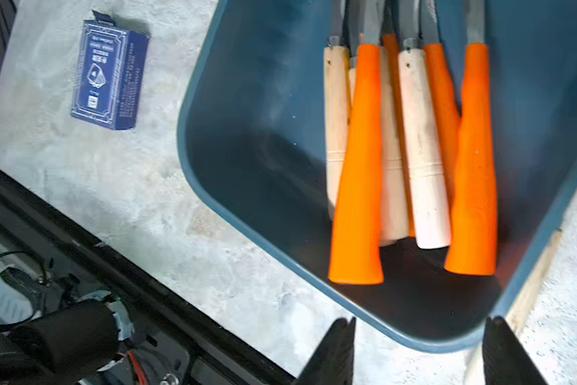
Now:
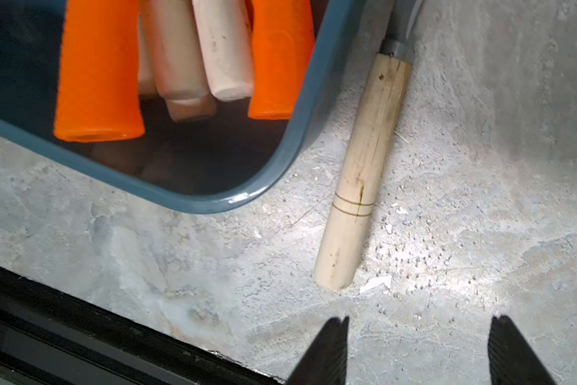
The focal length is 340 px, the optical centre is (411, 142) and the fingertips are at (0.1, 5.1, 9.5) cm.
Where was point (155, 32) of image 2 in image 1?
[383, 196]
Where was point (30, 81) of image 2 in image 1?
[269, 198]
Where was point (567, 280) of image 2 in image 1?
out of view
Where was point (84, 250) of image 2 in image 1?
[271, 316]
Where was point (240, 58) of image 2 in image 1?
[444, 224]
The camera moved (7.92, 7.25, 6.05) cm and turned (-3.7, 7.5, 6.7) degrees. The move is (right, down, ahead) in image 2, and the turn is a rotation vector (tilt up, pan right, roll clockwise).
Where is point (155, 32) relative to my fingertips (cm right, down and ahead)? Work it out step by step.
Match in image 1: (383, 196)
Lens distortion: small
Corrected for the turn = (383, 196) rotated by (3.7, -7.5, -6.7) degrees = (343, 180)
Disparity in x = 343 - 155 = 188 px
Pixels from centre = 343 - 411 = -68 px
Depth = (focal length × move right - pixels from centre × move ahead) / disparity = (340 × 7.92 - (-68) × 6.05) / 188 = (2692.8 - (-411.4)) / 188 = 3104.2 / 188 = 16.5 cm
Right of the camera ≈ -12.5 cm
Down from the camera ≈ -5.0 cm
Offset = (right, down, depth) - fingertips = (-12.5, -5.0, 16.5) - (0.1, 5.1, 9.5) = (-12.6, -10.1, 7.0) cm
Between the fingers? no
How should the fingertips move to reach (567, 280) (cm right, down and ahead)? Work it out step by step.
Match in image 1: out of view, so can't triangulate
Depth ≈ 20.2 cm
Right of the camera ≈ 9.3 cm
Down from the camera ≈ 7.6 cm
Offset = (right, down, depth) - fingertips = (9.3, 7.6, 20.2) - (0.1, 5.1, 9.5) = (9.2, 2.5, 10.7) cm
Between the fingers? no
